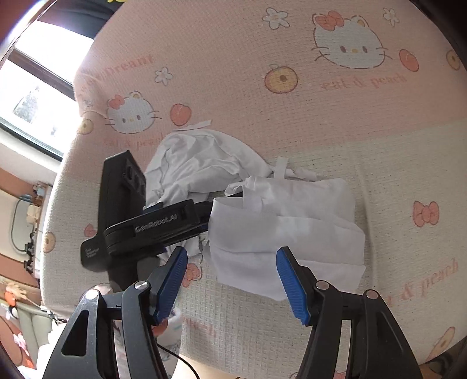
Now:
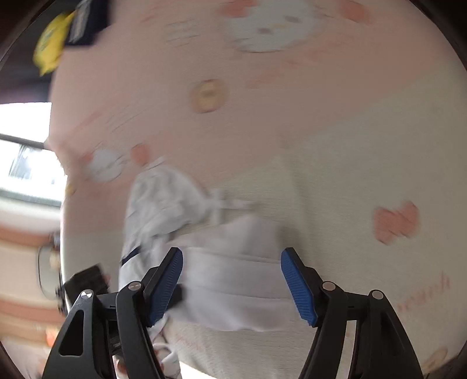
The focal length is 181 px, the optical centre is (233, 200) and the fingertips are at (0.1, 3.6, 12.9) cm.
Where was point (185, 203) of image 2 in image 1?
[241, 164]
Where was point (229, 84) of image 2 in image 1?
[303, 77]
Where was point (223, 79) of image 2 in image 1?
[299, 71]
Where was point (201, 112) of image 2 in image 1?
[271, 91]
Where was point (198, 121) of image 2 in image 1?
[265, 98]
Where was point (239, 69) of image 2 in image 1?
[315, 69]
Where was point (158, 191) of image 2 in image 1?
[201, 150]
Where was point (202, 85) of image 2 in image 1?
[279, 69]
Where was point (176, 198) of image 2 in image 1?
[228, 159]
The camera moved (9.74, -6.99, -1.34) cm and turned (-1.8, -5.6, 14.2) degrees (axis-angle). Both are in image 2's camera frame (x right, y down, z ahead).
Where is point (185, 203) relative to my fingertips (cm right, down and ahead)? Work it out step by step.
Match in image 1: (241, 164)
Lens distortion: small
Without the rotation = (241, 164) rotated by (1.8, 5.6, -14.2) degrees = (249, 155)
Disparity in x = 249 - 185 = 64 px
Pixels from centre = 249 - 233 = 16 px
Depth = (focal length · move right - pixels from centre · move ahead) / disparity = (181 · 9.74 - 16 · (-1.34)) / 64 = (1762.94 - (-21.44)) / 64 = 1784.38 / 64 = 27.9 cm
Right of the camera = (x - centre x) · depth / focal length = (185 - 233) · 27.9 / 181 = -7.4 cm
Down from the camera = (y - centre y) · depth / focal length = (203 - 200) · 27.9 / 181 = 0.5 cm
From the fingertips = (right, down, depth) - fingertips = (-7.4, 0.5, 27.9) - (0.1, 3.6, 12.9) = (-7.5, -3.1, 15.0) cm
Would closing now pinch that exact spot? no
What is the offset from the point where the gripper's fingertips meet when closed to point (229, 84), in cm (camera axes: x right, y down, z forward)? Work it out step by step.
Match in image 1: (303, 77)
Lens distortion: too large to triangulate
Depth by eye ≈ 24.4 cm
Right of the camera ≈ -0.6 cm
Down from the camera ≈ -18.6 cm
From the fingertips = (right, down, depth) - fingertips = (-0.6, -18.6, 24.4) - (0.1, 3.6, 12.9) = (-0.7, -22.2, 11.5) cm
Would closing now pinch that exact spot? no
